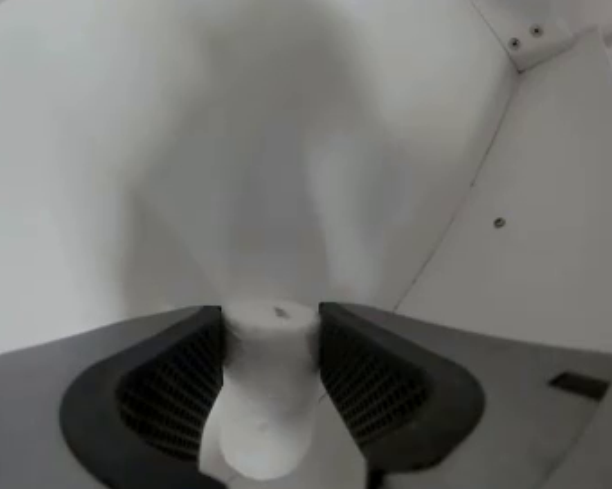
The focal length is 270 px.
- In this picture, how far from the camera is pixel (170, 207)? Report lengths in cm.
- approx. 12.7 centimeters
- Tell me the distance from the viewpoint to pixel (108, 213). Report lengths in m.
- approx. 0.114 meters
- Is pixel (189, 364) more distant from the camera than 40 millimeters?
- yes
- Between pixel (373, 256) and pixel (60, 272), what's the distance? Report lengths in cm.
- approx. 19.1 centimeters
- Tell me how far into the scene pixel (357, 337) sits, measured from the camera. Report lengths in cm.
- approx. 8.1 centimeters
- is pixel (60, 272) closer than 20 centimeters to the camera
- yes
